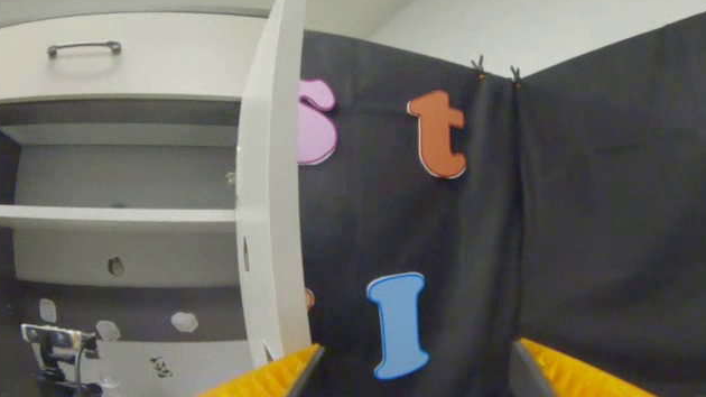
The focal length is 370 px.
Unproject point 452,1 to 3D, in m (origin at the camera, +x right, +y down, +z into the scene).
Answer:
(0.493, -1.225, 1.601)

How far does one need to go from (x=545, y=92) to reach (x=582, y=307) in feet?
2.390

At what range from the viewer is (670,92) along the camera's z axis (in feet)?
1.896

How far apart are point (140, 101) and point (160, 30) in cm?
11.7

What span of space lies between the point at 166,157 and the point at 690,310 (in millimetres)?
1138

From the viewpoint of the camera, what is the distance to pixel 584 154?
78.4 cm

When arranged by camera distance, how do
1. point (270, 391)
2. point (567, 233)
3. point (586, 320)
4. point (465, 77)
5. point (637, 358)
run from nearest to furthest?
point (270, 391) < point (637, 358) < point (586, 320) < point (567, 233) < point (465, 77)

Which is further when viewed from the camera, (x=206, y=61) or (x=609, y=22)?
(x=609, y=22)

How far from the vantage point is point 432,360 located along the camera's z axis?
30.45 inches

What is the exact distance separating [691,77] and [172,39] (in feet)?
3.564

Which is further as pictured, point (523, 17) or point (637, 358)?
point (523, 17)

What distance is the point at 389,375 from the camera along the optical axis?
73.3 centimetres

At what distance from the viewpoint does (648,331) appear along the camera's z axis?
0.538 meters

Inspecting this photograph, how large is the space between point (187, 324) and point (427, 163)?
2.202 ft

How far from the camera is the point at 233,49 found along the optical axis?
16.10 inches

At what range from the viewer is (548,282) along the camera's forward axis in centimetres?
80.4

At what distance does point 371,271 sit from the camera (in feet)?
2.498

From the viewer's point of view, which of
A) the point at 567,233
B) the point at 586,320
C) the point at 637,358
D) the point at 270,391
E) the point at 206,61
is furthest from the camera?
the point at 567,233

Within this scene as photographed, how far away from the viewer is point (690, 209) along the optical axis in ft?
1.684

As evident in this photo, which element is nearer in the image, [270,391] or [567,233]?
[270,391]

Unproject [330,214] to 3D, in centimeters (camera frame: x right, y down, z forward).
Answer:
(-4.9, 3.9, 74.0)

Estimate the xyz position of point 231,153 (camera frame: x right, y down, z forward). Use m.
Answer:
(-0.238, -0.098, 0.654)

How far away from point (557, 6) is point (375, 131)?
3.323ft
